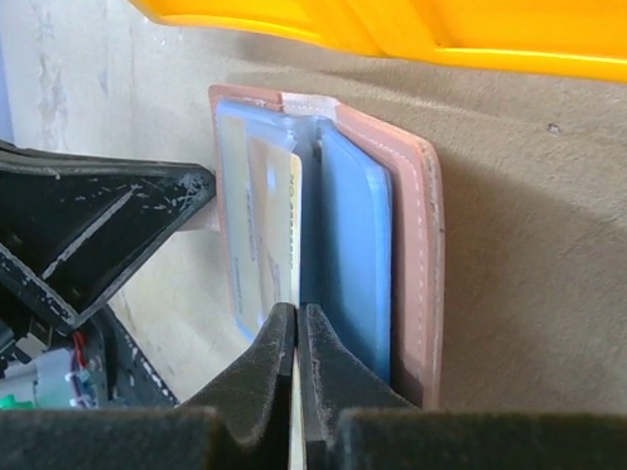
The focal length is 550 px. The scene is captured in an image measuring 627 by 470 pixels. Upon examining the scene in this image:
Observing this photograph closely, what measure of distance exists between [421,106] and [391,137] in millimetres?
32

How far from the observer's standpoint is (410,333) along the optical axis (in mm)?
121

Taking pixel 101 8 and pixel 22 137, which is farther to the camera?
pixel 22 137

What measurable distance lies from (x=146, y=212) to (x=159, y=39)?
100 millimetres

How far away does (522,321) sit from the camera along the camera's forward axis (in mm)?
134

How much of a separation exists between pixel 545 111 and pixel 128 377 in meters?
0.380

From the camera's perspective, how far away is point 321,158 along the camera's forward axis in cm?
14.2

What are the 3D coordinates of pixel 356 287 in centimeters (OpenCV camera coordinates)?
(1.0, 1.3, 13.2)

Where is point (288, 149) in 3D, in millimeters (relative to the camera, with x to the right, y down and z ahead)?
(-7, -22, 143)

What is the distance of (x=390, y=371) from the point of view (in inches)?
5.10

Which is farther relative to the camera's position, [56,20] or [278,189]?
[56,20]

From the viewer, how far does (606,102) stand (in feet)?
0.361

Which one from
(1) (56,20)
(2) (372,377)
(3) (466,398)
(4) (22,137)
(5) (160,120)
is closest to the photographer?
(2) (372,377)

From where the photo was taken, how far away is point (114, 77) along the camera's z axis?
0.327 m

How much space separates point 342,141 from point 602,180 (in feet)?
0.187

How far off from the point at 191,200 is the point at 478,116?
129mm

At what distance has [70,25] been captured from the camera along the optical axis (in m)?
0.378

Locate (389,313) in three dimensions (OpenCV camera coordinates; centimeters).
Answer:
(1.7, 1.8, 12.5)

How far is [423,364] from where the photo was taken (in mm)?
120

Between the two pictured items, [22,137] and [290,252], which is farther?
[22,137]

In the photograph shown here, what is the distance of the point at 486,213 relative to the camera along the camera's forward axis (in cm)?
13.7

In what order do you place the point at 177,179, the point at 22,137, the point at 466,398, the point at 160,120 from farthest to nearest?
the point at 22,137 → the point at 160,120 → the point at 177,179 → the point at 466,398

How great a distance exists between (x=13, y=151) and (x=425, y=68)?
15.5 cm
